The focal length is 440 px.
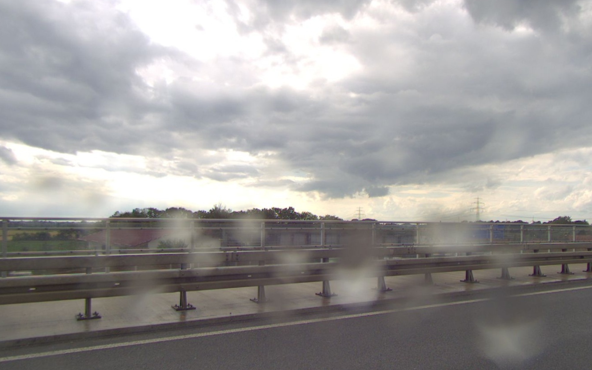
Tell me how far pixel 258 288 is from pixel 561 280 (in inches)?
292

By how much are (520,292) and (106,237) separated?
28.0 ft

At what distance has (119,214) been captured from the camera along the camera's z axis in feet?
30.0

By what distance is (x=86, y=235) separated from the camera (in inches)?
352

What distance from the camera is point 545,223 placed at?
17392mm

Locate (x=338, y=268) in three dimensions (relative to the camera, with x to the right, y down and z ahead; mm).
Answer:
(771, 1438, 7811)

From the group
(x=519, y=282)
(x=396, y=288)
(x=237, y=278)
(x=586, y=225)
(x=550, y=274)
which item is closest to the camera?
(x=237, y=278)

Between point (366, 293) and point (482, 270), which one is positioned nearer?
point (366, 293)

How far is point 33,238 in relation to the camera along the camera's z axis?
831 centimetres

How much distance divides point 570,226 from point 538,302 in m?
12.9

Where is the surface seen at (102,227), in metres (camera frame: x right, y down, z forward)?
(-4.01, 0.85, 9.00)

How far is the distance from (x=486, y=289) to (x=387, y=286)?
2150 millimetres

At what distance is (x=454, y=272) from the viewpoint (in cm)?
1084

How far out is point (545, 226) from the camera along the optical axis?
17.4 metres

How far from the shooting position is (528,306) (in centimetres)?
738

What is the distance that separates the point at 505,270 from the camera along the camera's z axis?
1124 centimetres

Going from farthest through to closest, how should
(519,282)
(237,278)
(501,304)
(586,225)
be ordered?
1. (586,225)
2. (519,282)
3. (501,304)
4. (237,278)

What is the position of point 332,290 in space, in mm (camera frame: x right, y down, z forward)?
(668, 1850, 7892)

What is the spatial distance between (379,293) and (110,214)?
225 inches

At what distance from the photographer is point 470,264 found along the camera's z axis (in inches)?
378

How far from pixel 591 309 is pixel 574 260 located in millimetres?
8302

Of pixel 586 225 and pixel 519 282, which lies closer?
pixel 519 282

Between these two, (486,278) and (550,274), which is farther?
(550,274)
